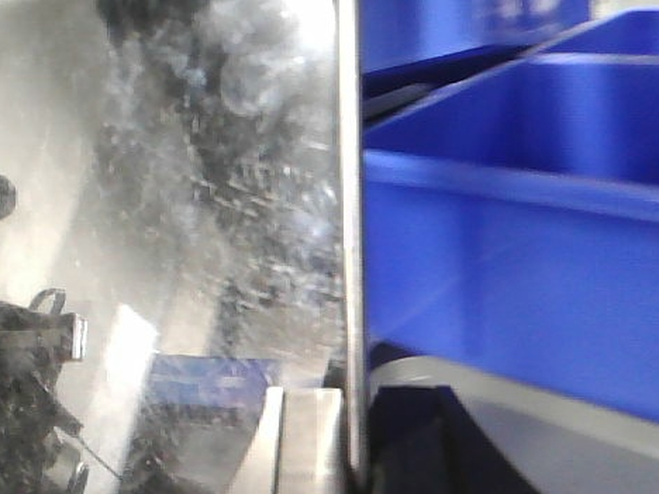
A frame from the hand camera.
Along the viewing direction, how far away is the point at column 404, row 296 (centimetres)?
approximately 54.3cm
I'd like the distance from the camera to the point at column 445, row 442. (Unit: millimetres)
approximately 96mm
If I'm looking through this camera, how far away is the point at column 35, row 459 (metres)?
approximately 0.183m
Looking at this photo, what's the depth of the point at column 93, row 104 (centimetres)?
approximately 17.3cm
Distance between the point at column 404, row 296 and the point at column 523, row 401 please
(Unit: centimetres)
approximately 11.8cm
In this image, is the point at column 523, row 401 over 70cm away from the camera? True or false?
false
